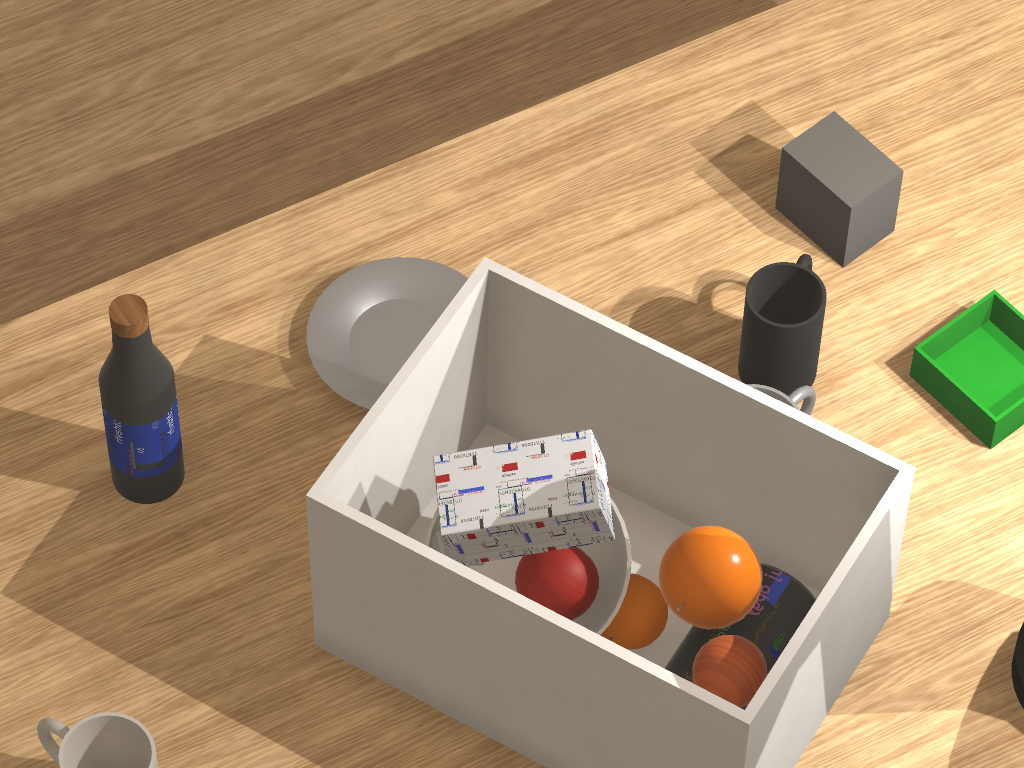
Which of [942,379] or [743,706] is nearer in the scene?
[743,706]

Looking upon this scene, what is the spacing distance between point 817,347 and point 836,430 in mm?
254

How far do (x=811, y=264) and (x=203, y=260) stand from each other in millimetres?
519

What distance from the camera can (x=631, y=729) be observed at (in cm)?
286.3

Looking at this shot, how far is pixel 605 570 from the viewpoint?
3.014 meters

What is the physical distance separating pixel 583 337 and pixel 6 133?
1424 millimetres

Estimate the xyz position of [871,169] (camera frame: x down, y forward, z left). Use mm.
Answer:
(-181, 3218, -303)

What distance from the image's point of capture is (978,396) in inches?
125.46

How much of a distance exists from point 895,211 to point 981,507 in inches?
11.33

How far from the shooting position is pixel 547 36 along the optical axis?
14.218 feet

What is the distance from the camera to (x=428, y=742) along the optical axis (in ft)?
9.836

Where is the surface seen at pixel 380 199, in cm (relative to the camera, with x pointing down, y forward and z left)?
(-15.9, 330.0, 11.4)

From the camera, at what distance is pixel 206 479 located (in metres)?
3.135

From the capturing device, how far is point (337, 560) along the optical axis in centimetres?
291.7

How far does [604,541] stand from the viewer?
294.0 centimetres

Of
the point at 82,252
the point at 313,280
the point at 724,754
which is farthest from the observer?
the point at 82,252

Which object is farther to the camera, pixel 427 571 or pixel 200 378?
pixel 200 378

